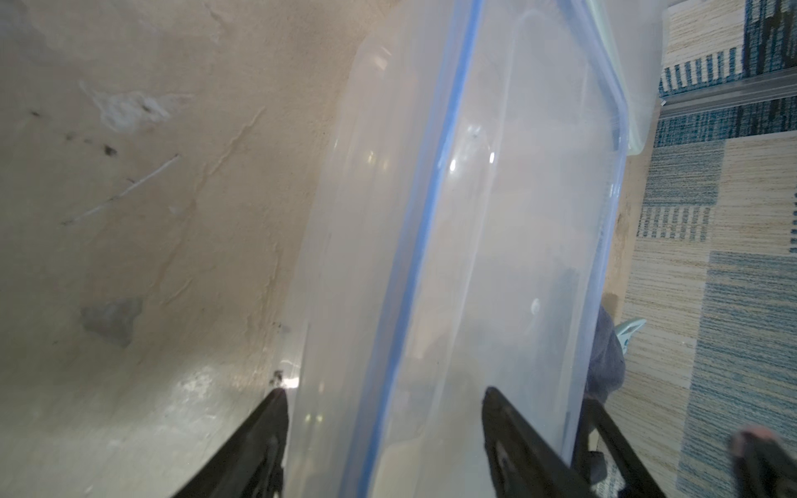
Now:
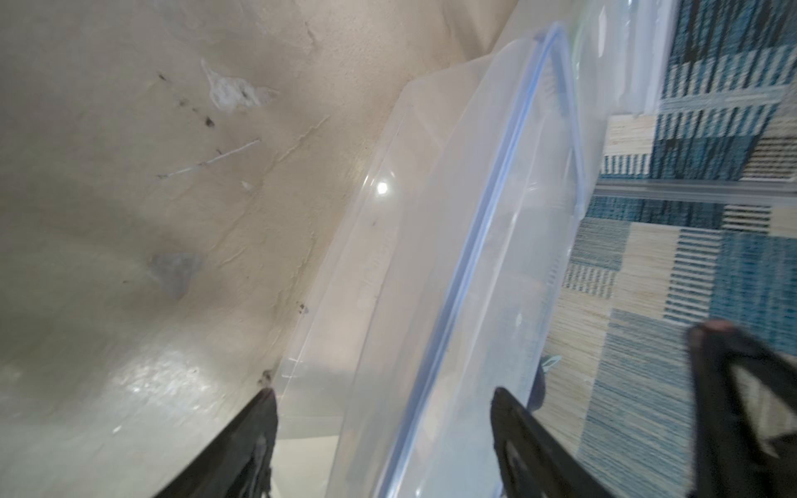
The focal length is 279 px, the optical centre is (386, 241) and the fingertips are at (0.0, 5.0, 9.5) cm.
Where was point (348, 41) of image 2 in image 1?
[270, 12]
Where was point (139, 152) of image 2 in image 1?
[32, 203]
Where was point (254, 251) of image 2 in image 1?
[204, 280]
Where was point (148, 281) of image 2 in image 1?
[82, 336]
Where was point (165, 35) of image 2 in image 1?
[23, 64]
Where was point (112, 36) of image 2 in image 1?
out of view
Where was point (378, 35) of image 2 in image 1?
out of view
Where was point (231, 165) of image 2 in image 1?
[150, 192]
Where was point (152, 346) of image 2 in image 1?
[106, 401]
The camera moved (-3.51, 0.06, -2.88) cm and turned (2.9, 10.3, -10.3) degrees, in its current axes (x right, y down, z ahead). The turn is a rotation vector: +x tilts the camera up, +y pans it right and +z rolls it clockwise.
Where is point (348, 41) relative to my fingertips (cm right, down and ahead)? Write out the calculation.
Match in image 1: (270, 12)
Lens distortion: small
Corrected for the turn = (270, 12) rotated by (-2.9, -10.3, 10.3) degrees = (258, -4)
Parallax in x = 258 − 348 = -90 px
Pixels from centre = 258 − 386 = -128 px
Depth = (focal length × move right − pixels from centre × move ahead) ÷ parallax = (279 × (-3.51) − (-128) × (-2.88)) ÷ (-90) = (-979.29 − 368.64) ÷ (-90) = -1347.93 ÷ (-90) = 15.0 cm
Right of the camera ≈ -2.0 cm
Down from the camera ≈ -10.1 cm
From the fingertips = (right, down, depth) − fingertips = (-2.0, -10.1, 15.0) − (0.0, 5.0, 9.5) = (-2.0, -15.1, 5.5) cm
Would closing now pinch that exact spot? no
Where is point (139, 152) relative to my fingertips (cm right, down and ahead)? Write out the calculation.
Match in image 1: (32, 203)
Lens distortion: small
Corrected for the turn = (32, 203) rotated by (-2.9, -10.3, 10.3) degrees = (-115, 121)
Parallax in x = -115 − 139 = -254 px
Pixels from centre = -115 − 386 = -501 px
Depth = (focal length × move right − pixels from centre × move ahead) ÷ parallax = (279 × (-3.51) − (-501) × (-2.88)) ÷ (-254) = (-979.29 − 1442.88) ÷ (-254) = -2422.17 ÷ (-254) = 9.5 cm
Right of the camera = (x − centre x) × depth ÷ focal length = (139 − 386) × 9.5 ÷ 279 = -8.4 cm
Down from the camera = (y − centre y) × depth ÷ focal length = (152 − 241) × 9.5 ÷ 279 = -3.0 cm
From the fingertips = (right, down, depth) − fingertips = (-8.4, -3.0, 9.5) − (0.0, 5.0, 9.5) = (-8.4, -8.0, 0.0) cm
Would closing now pinch that exact spot? no
